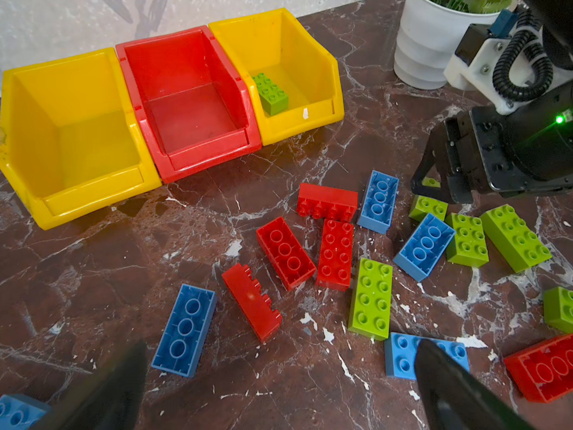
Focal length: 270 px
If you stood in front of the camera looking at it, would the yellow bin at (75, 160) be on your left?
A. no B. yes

A

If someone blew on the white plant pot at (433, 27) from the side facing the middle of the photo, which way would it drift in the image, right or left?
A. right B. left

A

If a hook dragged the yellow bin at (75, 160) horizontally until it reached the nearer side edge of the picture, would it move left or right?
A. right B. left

B

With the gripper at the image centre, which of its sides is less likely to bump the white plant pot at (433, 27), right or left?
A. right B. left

B

